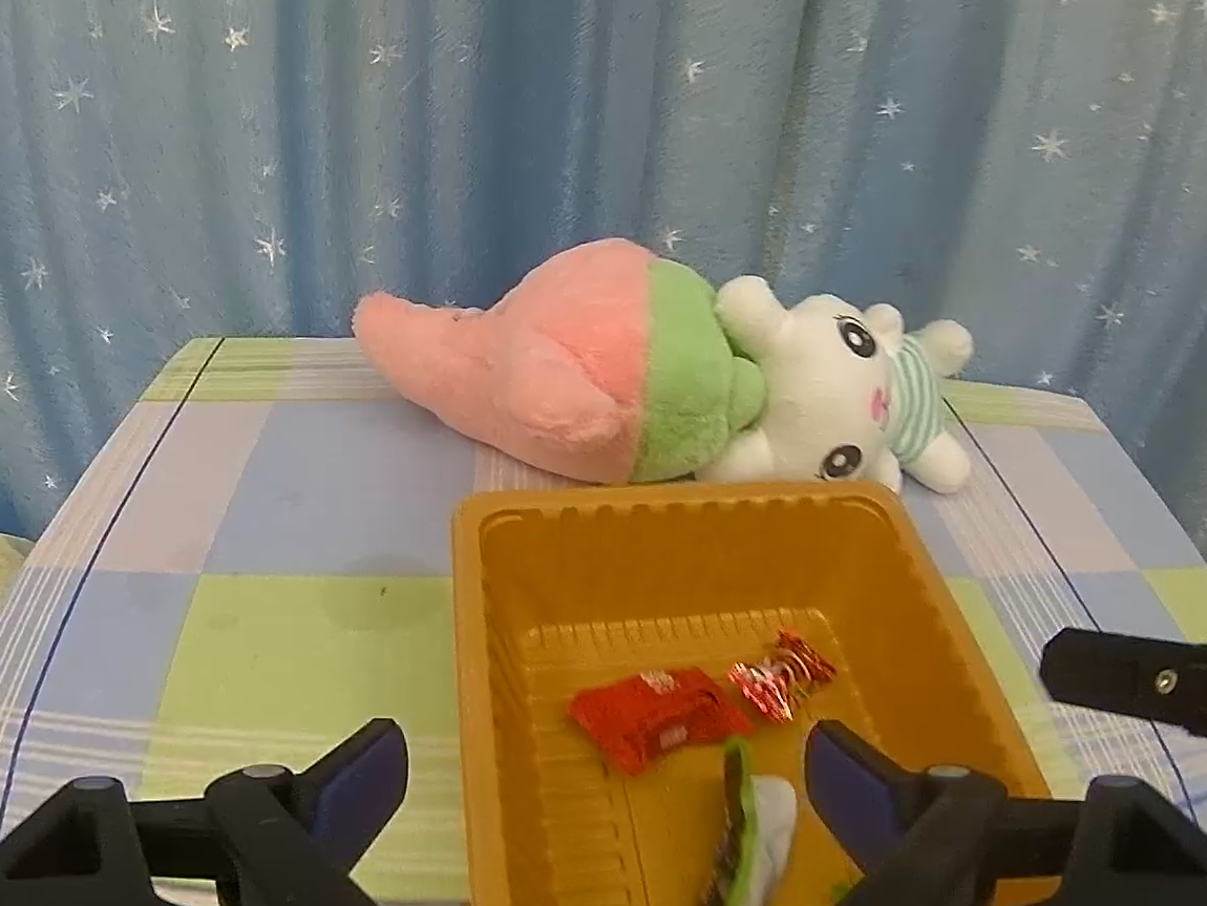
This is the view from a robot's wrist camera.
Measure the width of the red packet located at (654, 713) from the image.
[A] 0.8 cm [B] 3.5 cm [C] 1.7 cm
B
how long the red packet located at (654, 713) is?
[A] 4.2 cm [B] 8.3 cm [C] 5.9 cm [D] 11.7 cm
C
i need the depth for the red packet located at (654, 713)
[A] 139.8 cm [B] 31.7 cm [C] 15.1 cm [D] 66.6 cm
B
